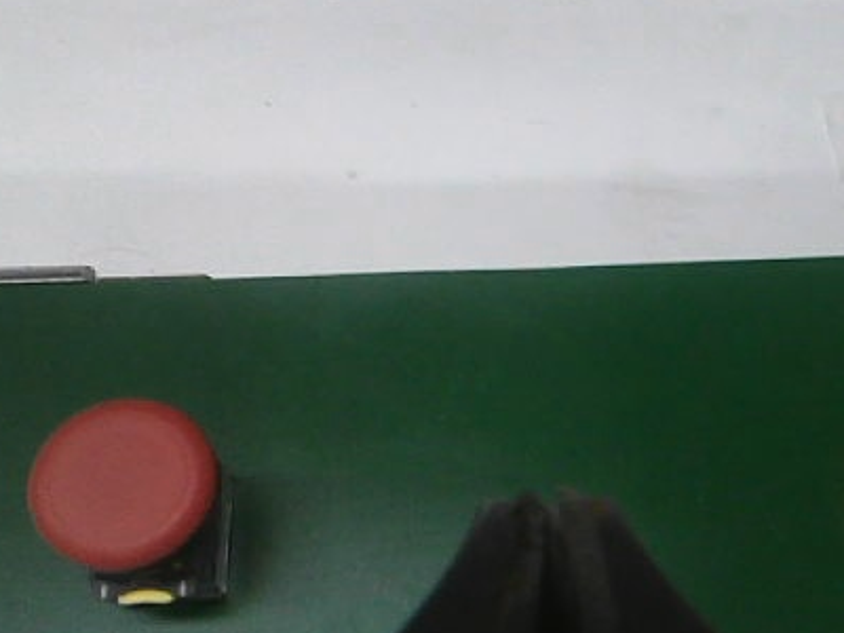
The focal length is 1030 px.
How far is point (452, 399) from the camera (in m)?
0.321
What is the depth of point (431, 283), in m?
0.334
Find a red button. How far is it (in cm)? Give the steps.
Position in the image: (123, 484)
Opposite edges: (63, 423), (183, 542)
Size in the image = √((183 − 63)² + (542 − 423)²) = 169 px
Physical size ≈ 3.9 cm
Distance = focal length × physical size ÷ size in the image = 1030 × 3.9 ÷ 169 = 23.8 cm
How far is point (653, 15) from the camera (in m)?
0.478
